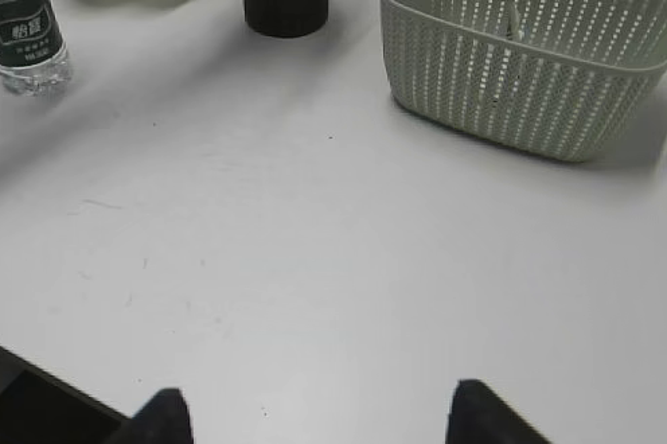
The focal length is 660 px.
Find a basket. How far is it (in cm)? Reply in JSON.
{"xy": [542, 77], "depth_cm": 43.6}
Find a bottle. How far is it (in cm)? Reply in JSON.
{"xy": [19, 30], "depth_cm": 49.4}
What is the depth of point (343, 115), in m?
0.526
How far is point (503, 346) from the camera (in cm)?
39.4
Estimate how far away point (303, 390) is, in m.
0.377
